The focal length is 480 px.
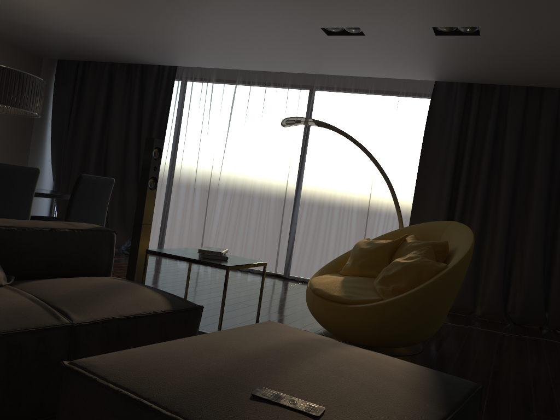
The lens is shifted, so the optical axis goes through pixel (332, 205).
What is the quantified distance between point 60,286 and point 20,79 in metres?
2.52

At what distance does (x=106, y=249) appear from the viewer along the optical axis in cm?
281

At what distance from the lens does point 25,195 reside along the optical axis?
3475mm

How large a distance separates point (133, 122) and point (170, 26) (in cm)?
231

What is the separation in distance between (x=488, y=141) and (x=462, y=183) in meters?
0.52

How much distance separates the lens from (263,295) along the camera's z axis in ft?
16.1

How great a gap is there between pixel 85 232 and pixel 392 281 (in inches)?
76.7

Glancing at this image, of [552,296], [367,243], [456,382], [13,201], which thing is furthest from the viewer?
[552,296]

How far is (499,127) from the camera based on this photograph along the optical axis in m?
5.24

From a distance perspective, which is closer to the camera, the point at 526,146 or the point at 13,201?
the point at 13,201

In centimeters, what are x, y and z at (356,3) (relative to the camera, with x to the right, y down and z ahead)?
(18, -150, 357)

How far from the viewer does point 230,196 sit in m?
6.41

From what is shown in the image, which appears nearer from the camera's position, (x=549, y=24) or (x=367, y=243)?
(x=549, y=24)

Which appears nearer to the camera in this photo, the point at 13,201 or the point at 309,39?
the point at 13,201

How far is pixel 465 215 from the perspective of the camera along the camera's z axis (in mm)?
5308

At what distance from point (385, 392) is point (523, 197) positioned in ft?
13.7

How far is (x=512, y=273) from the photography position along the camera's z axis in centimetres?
518

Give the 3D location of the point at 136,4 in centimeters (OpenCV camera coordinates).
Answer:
(-172, -176, 422)

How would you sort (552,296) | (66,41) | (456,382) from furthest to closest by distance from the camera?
(66,41) > (552,296) > (456,382)

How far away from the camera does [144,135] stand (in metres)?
6.54

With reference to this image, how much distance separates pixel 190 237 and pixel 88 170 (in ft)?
5.60

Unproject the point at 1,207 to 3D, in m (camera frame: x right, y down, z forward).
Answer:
(-2.30, 0.02, 3.34)

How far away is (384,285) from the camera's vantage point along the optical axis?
336 centimetres
